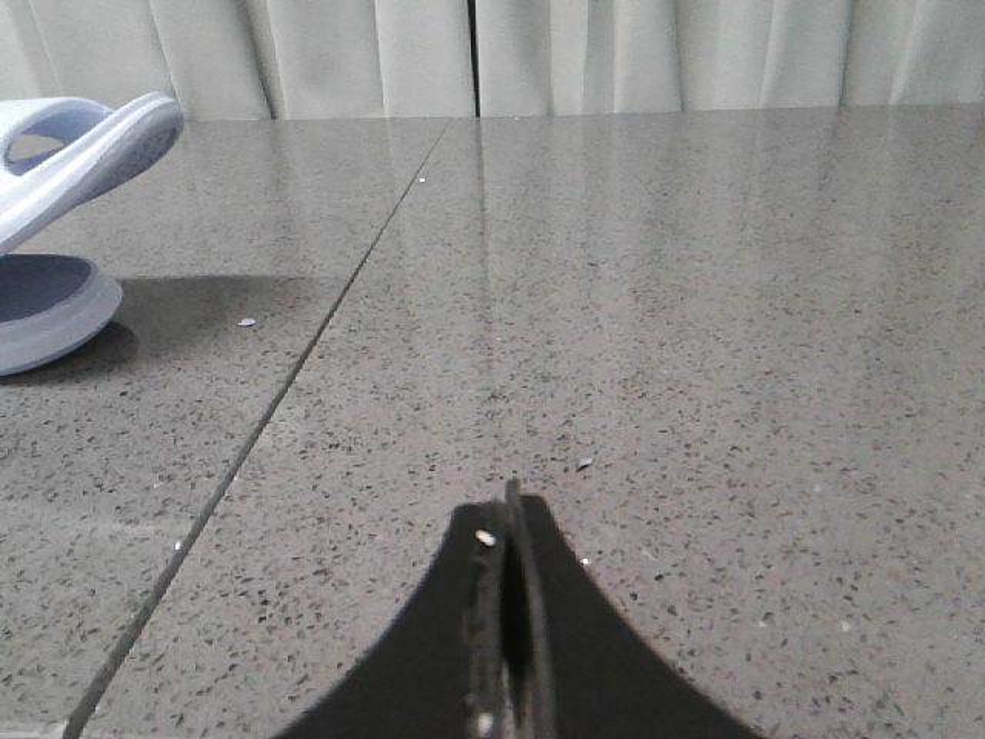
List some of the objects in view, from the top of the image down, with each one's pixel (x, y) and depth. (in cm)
1. white plastic object: [103, 148]; 28.6 cm
2. white plastic object: [50, 305]; 32.3 cm

